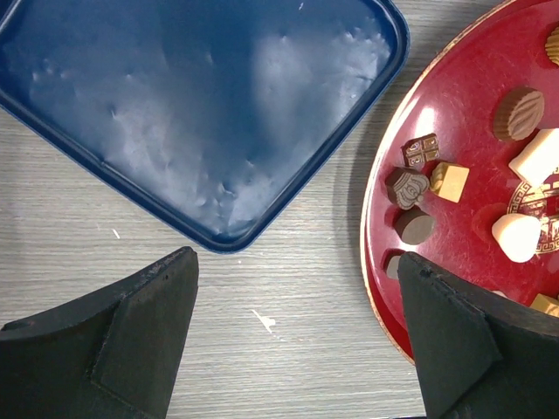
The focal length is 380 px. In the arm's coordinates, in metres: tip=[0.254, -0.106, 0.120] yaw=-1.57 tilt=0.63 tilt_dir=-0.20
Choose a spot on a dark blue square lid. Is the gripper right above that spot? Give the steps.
Dark blue square lid: pixel (195, 113)
Spot straight below the gripper: (276, 198)
Gap right in the image ≈ -0.049 m
Gap up in the image ≈ 0.055 m
Image right, in the arm's axes = (cos(yaw), sin(yaw)) = (cos(-1.57), sin(-1.57)) = (0.001, -1.000)
Image up, in the arm's axes = (-sin(yaw), cos(yaw)) = (1.000, 0.001)
Move = gap right · image right + gap up · image up = -0.049 · (0.001, -1.000) + 0.055 · (1.000, 0.001) = (0.055, 0.049) m
Goal = tip + move = (0.254, -0.106) + (0.055, 0.049) = (0.309, -0.057) m
Length of the move = √(0.055² + 0.049²) = 0.074 m
Lined up (within 0.02 m)? 0.074 ≥ 0.02, so no
